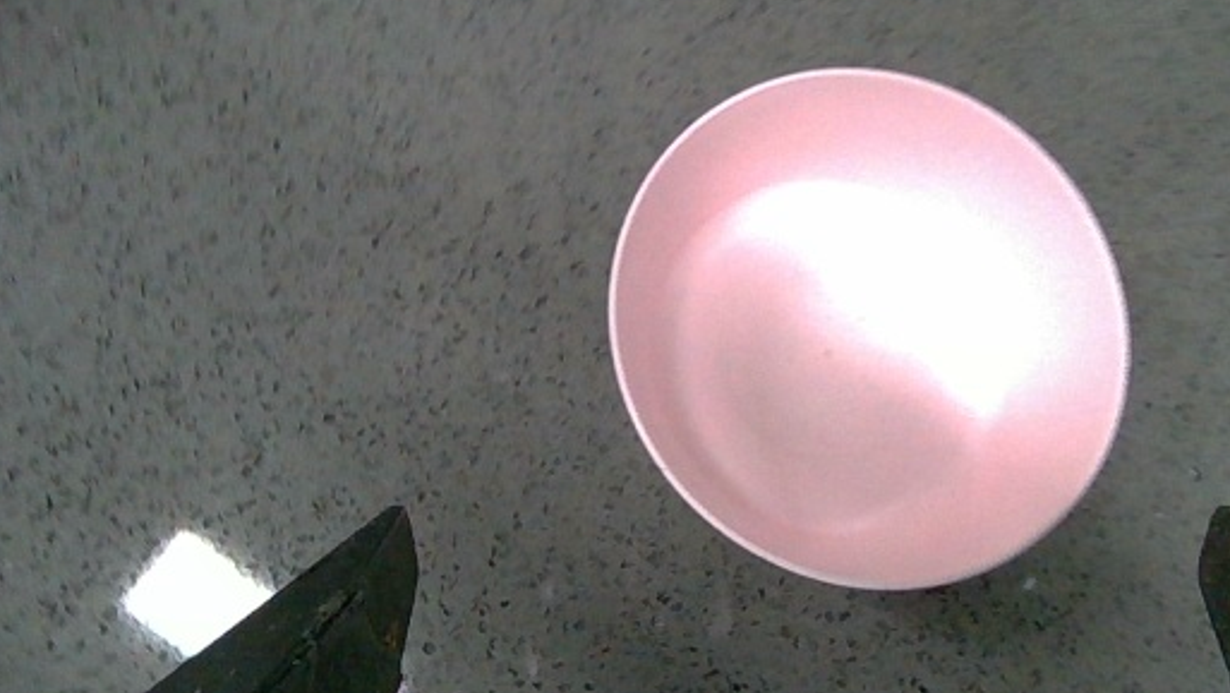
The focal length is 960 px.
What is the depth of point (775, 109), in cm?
22.7
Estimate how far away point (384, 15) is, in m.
0.265
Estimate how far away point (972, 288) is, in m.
0.254
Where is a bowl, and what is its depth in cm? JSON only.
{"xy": [869, 317], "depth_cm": 25.9}
